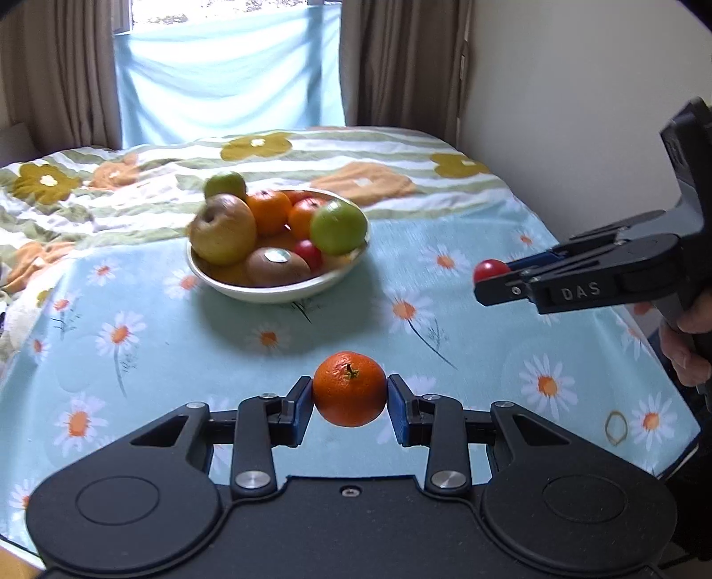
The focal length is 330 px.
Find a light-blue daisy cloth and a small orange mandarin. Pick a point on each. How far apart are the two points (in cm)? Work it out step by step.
Light-blue daisy cloth: pixel (133, 356), depth ≈ 26.2 cm
Small orange mandarin: pixel (349, 389), depth ≈ 13.5 cm
Difference in the image plane ≈ 20.4 cm
Depth difference = 26.2 - 13.5 = 12.7 cm
Total distance = √(difference in the image plane² + depth difference²) = √(20.4² + 12.7²) = 24.0 cm
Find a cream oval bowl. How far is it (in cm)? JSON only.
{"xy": [266, 292], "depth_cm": 27.6}
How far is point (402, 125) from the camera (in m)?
1.40
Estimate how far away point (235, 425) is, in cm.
9.4
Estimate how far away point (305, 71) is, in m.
1.28
